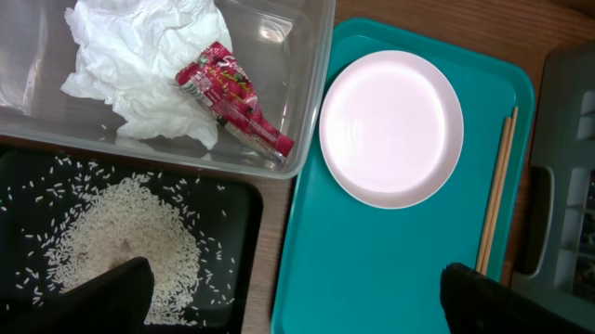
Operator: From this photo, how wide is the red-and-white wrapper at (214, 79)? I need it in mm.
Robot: Close to 45 millimetres.
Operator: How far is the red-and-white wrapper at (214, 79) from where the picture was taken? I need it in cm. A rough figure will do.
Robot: The camera is 29 centimetres from the red-and-white wrapper at (214, 79).
